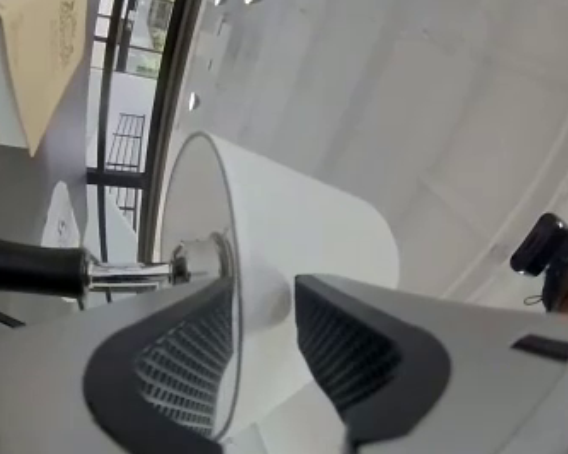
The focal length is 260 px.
Q1. Which is further into the scene, the surface at (284, 79) or the surface at (17, 161)?
A1. The surface at (284, 79)

Q2. Please report the distance between the lens and the surface at (222, 93).
A2. 5.62 meters

Q3. How far back from the lens is the surface at (473, 178)?
A3. 2.14 meters

Q4. what is distance of the surface at (244, 69) to the camera
A4. 4.92 meters

Q5. which of the surface at (272, 46) and the surface at (481, 115) does the camera see from farther away
A5. The surface at (272, 46)

